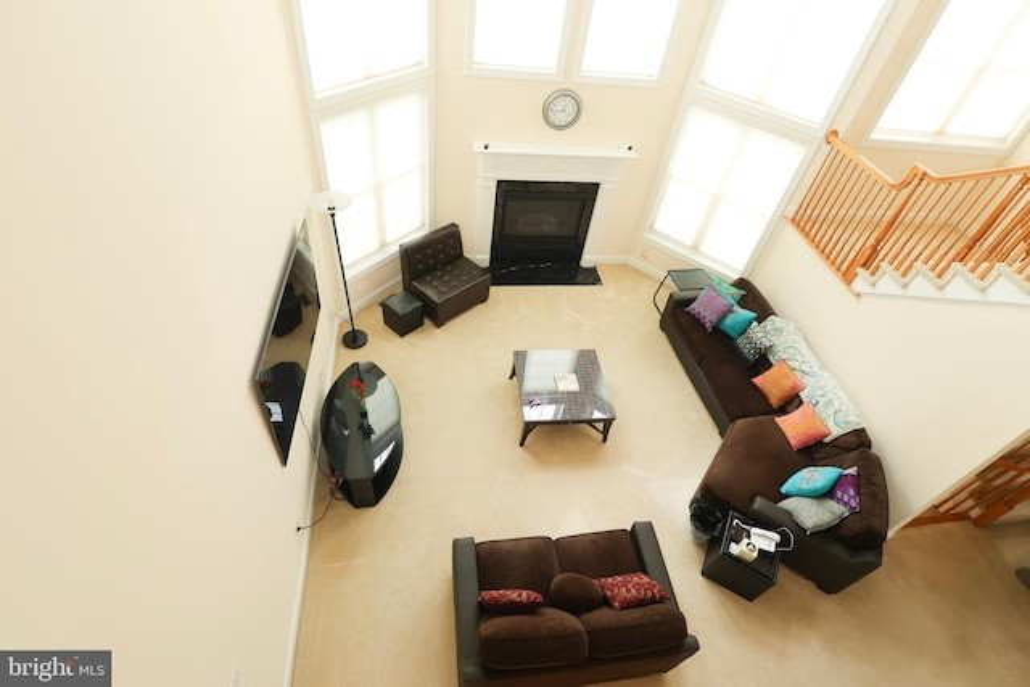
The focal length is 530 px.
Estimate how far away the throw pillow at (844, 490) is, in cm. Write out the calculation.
Opposite edges: (848, 468), (850, 514)
True size ~ 35.1 cm
Apparent size = sqrt((850 - 848)**2 + (514 - 468)**2) = 46 px
Depth = focal length * true size / apparent size = 530 * 35.1 / 46 = 404.4 cm
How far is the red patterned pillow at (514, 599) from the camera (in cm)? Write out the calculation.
Opposite edges: (477, 601), (544, 601)
True size ~ 39.1 cm
Apparent size = 544 - 477 = 67 px
Depth = focal length * true size / apparent size = 530 * 39.1 / 67 = 309.3 cm
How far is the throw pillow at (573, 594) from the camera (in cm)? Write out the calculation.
Opposite edges: (548, 593), (603, 594)
True size ~ 32.2 cm
Apparent size = sqrt((603 - 548)**2 + (594 - 593)**2) = 55 px
Depth = focal length * true size / apparent size = 530 * 32.2 / 55 = 310.3 cm
